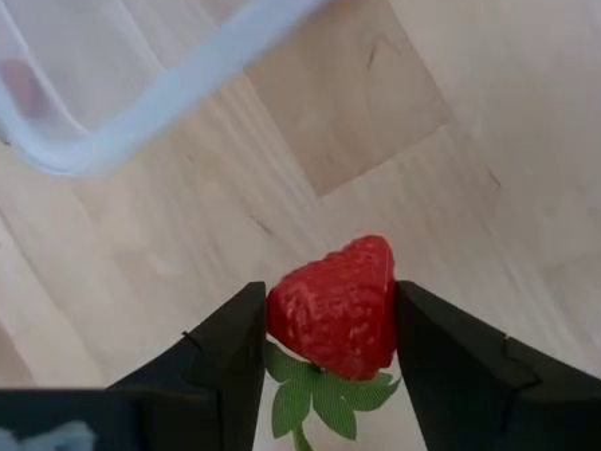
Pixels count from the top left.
(1) Estimate, in the real 3D scene, the distance from the spot at pixel (299, 262) to the strawberry @ (334, 310). Report lengths in millimeters.
Solution: 58 millimeters
(2) is the spot at pixel (299, 262) nearer to camera compared to the strawberry @ (334, 310)
Yes or no?
Solution: no
(3) Compared to the spot at pixel (387, 212), how much farther from the lens is the spot at pixel (144, 193) (millimeters)?
Solution: 30 millimeters
(4) How far back from the lens is the spot at pixel (314, 328) (millimeters)?
Solution: 93 millimeters
